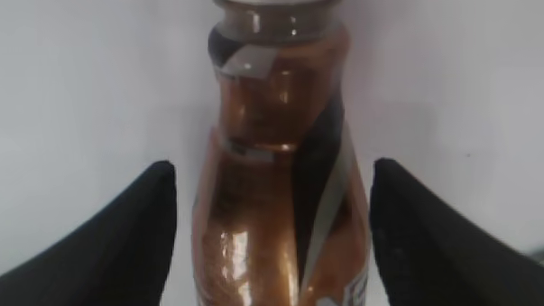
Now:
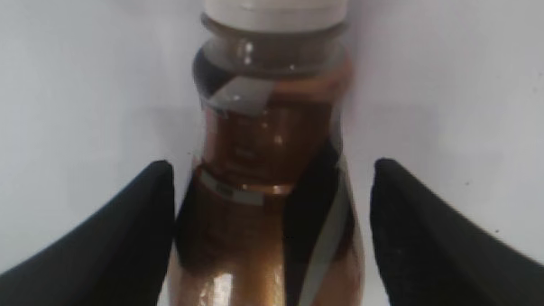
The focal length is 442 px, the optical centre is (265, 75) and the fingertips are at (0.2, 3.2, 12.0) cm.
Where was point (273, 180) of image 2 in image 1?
[281, 139]
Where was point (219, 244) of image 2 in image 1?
[235, 199]
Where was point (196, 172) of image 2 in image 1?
[214, 137]
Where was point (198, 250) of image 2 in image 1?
[217, 206]
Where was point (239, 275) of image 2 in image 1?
[254, 227]
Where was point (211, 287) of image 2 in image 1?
[230, 239]
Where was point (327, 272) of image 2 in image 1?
[331, 228]
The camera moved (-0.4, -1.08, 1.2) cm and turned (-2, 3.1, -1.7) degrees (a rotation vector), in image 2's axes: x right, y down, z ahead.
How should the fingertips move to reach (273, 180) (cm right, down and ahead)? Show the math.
Same point in image 1: (281, 139)
Lens distortion: small
With the camera's turn undone = (281, 139) rotated by (2, -3.1, 1.7) degrees = (255, 123)
Parallax in y = 123 − 180 = -57 px
Pixels from centre = 123 − 75 = 48 px
Depth = (focal length × move down − pixels from centre × move ahead) / parallax = (442 × (-1.08) − 48 × 1.2) / (-57) = (-477.36 − 57.6) / (-57) = -534.96 / (-57) = 9.4 cm
Right of the camera = (x − centre x) × depth / focal length = (273 − 265) × 9.4 / 442 = 0.2 cm
Down from the camera = (y − centre y) × depth / focal length = (180 − 75) × 9.4 / 442 = 2.2 cm
Offset = (right, down, depth) − fingertips = (0.2, 2.2, 9.4) − (0.2, 3.2, 12.0) = (0.0, -1.0, -2.6) cm
Between the fingers? no
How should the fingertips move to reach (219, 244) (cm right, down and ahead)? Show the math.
Same point in image 1: (235, 199)
Lens distortion: small
With the camera's turn undone = (235, 199) rotated by (2, -3.1, 1.7) degrees = (208, 182)
Parallax in y = 182 − 244 = -62 px
Pixels from centre = 182 − 75 = 107 px
Depth = (focal length × move down − pixels from centre × move ahead) / parallax = (442 × (-1.08) − 107 × 1.2) / (-62) = (-477.36 − 128.4) / (-62) = -605.76 / (-62) = 9.8 cm
Right of the camera = (x − centre x) × depth / focal length = (219 − 265) × 9.8 / 442 = -1.0 cm
Down from the camera = (y − centre y) × depth / focal length = (244 − 75) × 9.8 / 442 = 3.7 cm
Offset = (right, down, depth) − fingertips = (-1.0, 3.7, 9.8) − (0.2, 3.2, 12.0) = (-1.2, 0.5, -2.2) cm
Between the fingers? yes
